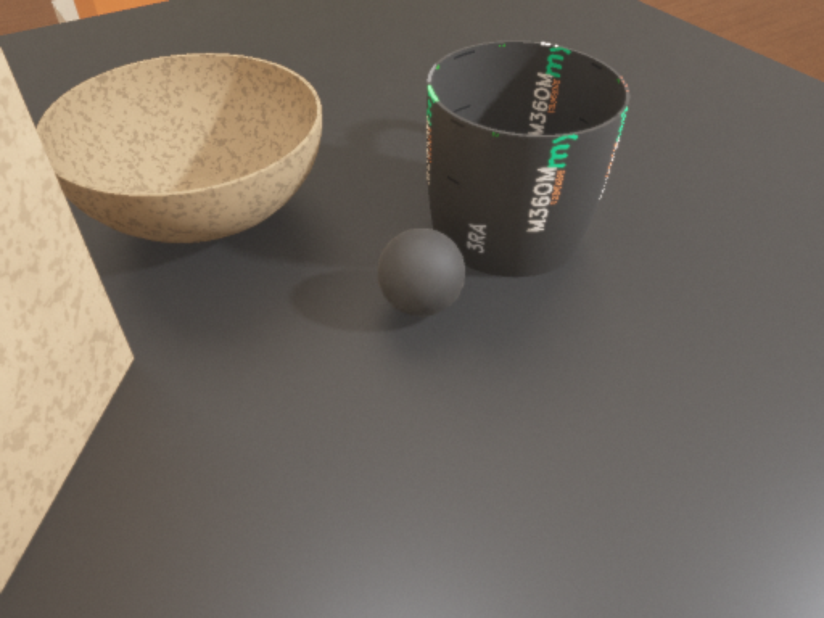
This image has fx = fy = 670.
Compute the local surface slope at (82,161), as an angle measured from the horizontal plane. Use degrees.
Around 58 deg

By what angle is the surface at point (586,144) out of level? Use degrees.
Around 90 deg

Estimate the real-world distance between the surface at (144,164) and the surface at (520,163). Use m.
Around 0.217 m

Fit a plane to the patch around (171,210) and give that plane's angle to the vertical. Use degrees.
Around 7 deg

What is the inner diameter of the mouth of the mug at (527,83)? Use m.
Around 0.087 m

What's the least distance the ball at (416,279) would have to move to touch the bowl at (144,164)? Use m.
Around 0.055 m

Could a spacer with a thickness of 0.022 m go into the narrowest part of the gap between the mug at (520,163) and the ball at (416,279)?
No

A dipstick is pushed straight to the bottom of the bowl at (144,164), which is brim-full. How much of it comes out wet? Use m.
Around 0.054 m

